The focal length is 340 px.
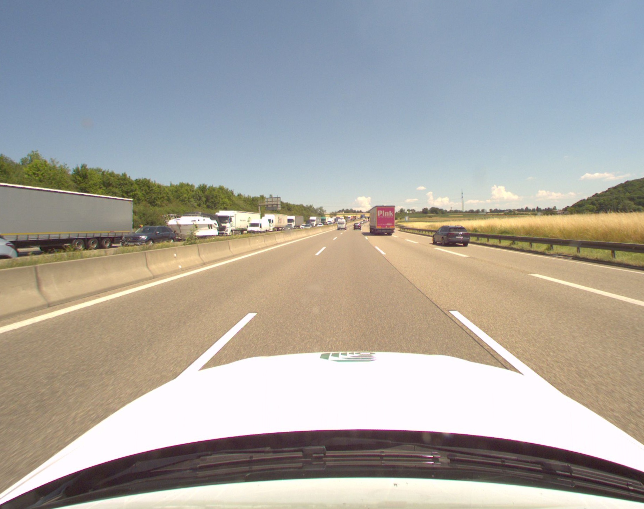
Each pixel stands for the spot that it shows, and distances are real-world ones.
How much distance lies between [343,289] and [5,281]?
6352 millimetres

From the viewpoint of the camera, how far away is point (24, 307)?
258 inches

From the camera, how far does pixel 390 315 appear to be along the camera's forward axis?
566cm

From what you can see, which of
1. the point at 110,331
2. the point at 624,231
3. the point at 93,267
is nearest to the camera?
the point at 110,331

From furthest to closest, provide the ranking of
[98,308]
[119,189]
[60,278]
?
[119,189]
[60,278]
[98,308]

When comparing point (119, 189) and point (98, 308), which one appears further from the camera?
point (119, 189)

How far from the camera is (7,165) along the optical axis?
4294cm

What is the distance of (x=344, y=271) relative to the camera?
11.3 m

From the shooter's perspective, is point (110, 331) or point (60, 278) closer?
point (110, 331)

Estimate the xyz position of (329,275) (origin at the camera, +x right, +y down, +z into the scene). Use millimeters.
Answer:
(274, 593, 10378)

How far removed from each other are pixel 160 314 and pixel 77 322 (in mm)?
1192

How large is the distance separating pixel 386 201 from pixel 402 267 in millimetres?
32620

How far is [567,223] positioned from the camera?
64.2ft

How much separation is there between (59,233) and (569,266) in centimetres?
2790

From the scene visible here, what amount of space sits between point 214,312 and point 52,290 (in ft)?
11.9

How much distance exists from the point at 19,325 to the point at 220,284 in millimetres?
4018

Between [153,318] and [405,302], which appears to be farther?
[405,302]

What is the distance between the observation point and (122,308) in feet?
22.3

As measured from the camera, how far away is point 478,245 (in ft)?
77.1

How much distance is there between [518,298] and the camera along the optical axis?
6799mm

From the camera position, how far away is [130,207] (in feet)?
96.6

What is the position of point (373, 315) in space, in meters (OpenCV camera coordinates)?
(0.89, 1.00, 5.80)

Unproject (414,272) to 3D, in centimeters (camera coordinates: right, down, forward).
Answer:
(297, 56, 1061)
